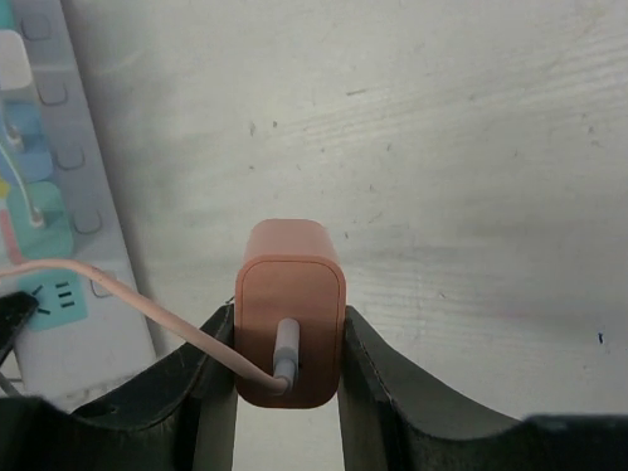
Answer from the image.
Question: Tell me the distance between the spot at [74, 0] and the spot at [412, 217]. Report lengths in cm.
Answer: Estimated: 26.8 centimetres.

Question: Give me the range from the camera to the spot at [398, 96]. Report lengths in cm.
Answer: The spot at [398, 96] sits about 21.7 centimetres away.

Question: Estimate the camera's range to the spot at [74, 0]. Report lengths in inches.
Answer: 12.7 inches, roughly.

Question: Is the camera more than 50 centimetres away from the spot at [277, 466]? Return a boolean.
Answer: False

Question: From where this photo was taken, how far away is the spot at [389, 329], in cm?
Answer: The depth is 23.5 centimetres.

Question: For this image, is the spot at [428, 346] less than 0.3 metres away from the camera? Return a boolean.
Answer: True

